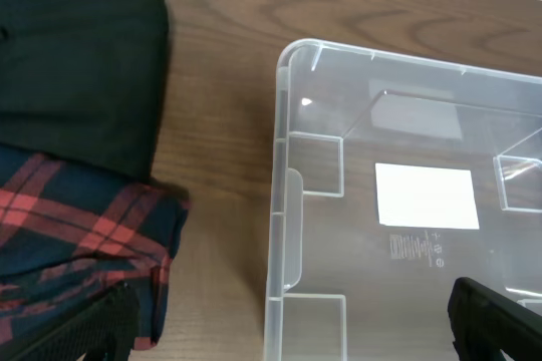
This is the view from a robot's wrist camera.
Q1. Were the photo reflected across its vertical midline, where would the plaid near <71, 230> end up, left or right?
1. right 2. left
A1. 1

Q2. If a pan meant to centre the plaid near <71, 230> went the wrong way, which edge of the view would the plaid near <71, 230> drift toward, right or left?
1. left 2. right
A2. 1

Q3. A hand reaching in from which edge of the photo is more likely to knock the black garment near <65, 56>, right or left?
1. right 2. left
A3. 2

